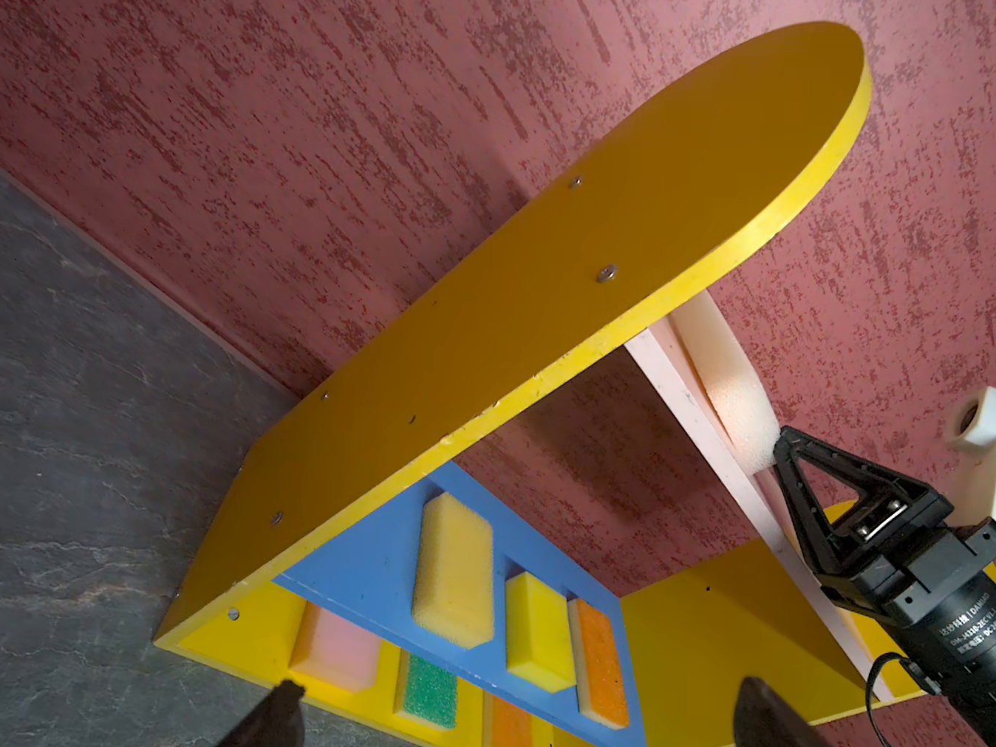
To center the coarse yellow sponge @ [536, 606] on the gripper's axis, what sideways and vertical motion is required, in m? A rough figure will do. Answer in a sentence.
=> To center the coarse yellow sponge @ [536, 606] on the tool axis, the gripper moves 0.02 m right and 0.28 m down.
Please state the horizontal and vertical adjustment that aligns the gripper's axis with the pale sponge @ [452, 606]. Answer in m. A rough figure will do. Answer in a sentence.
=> The sideways and vertical offset from the gripper's axis to the pale sponge @ [452, 606] is 0.05 m left and 0.21 m down.
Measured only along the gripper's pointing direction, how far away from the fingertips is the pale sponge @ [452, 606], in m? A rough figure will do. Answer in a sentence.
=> For the fingertips to be even with the pale sponge @ [452, 606], the arm must advance 0.23 m.
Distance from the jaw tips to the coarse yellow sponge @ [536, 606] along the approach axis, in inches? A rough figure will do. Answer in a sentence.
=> The approach-axis offset between the TCP and the coarse yellow sponge @ [536, 606] is 12 in.
